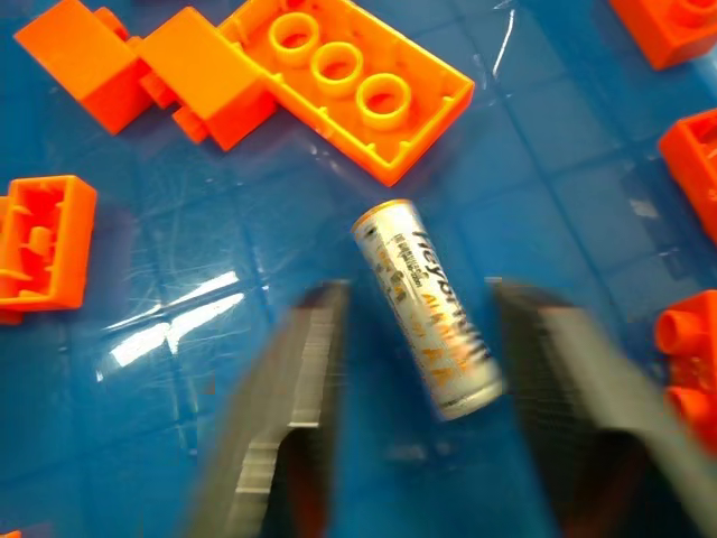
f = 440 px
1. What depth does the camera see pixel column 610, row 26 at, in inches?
5.3 inches
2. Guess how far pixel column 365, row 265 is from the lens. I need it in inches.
4.6 inches
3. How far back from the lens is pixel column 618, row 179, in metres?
0.120 metres
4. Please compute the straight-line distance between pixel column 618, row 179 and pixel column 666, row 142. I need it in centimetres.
1.4 centimetres
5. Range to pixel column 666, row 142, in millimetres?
116 millimetres
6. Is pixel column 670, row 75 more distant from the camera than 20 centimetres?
Nope
